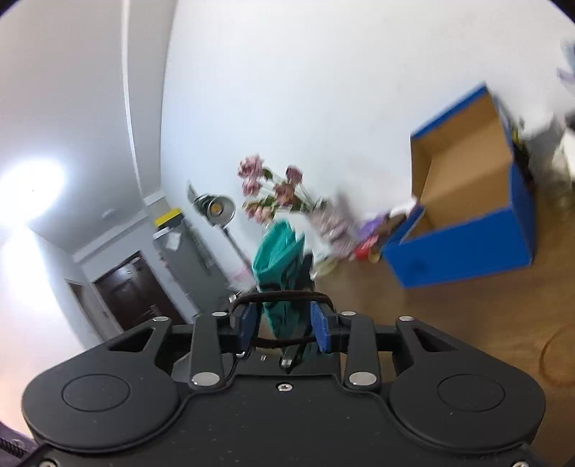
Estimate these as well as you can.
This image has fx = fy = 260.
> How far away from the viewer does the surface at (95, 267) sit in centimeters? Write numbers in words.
three hundred seventy-seven centimetres
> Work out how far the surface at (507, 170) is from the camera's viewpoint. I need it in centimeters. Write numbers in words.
thirty-nine centimetres
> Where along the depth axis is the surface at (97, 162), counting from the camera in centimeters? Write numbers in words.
two hundred forty-five centimetres
